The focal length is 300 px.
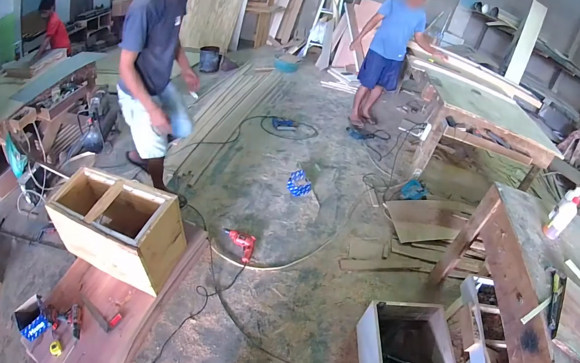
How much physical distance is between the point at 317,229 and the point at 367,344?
0.875 meters

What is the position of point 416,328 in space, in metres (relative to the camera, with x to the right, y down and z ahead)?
(0.644, 0.772, 1.358)

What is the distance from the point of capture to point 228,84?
12.728 feet

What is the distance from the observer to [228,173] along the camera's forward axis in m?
2.249

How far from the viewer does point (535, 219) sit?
1035 millimetres

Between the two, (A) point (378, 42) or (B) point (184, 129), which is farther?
(A) point (378, 42)

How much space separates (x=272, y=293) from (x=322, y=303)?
27.2cm

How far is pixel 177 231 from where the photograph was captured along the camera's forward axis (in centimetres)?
143.0

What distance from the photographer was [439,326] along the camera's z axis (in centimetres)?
120.0

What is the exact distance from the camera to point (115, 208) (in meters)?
1.722

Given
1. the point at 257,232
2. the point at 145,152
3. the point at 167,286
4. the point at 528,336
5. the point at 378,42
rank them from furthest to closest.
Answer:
the point at 378,42 > the point at 257,232 > the point at 145,152 > the point at 167,286 > the point at 528,336

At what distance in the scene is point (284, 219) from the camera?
1.950 metres

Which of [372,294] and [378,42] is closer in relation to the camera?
[372,294]

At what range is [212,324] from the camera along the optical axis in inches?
53.96

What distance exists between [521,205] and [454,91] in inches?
49.75

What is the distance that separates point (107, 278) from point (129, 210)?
1.475 ft

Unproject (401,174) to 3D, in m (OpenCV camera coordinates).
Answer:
(0.946, -0.070, 2.481)

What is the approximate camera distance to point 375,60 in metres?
2.760

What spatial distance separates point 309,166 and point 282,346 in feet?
4.834

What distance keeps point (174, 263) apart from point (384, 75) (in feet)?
8.221

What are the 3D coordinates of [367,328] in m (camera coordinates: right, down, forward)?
(0.332, 0.657, 1.214)

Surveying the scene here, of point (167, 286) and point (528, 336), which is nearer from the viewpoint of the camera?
point (528, 336)

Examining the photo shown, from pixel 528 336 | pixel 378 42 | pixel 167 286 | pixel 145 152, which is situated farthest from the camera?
pixel 378 42
